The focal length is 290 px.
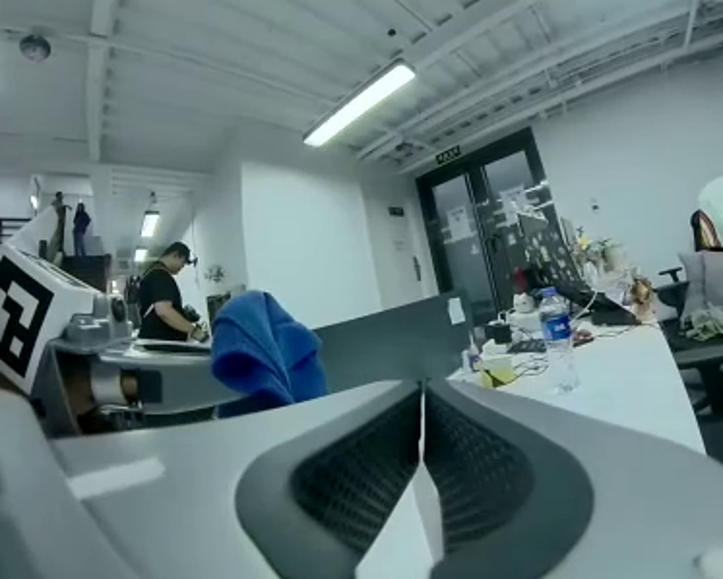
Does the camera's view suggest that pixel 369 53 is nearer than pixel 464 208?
Yes

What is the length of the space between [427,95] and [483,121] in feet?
2.991

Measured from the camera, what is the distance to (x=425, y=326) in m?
0.791

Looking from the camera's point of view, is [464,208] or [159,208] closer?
[464,208]

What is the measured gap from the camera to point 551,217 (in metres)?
2.879

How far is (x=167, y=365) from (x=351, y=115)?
7.765 feet

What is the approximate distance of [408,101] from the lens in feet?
8.640

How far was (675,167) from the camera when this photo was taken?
171.4cm

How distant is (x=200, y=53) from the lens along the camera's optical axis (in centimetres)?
170.0

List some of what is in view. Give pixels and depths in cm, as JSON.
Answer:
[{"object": "cloth", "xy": [268, 349], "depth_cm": 18.1}]

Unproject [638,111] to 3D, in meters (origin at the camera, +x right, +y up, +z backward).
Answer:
(2.873, 1.816, -1.849)

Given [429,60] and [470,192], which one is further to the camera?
[470,192]

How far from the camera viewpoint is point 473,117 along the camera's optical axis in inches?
116.37

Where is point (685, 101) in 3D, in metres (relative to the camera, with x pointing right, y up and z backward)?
(3.219, 1.811, -1.438)

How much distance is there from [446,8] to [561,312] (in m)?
2.259

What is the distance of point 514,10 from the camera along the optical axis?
4.007 ft

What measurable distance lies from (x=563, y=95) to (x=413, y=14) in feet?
6.220

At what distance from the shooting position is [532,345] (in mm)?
890
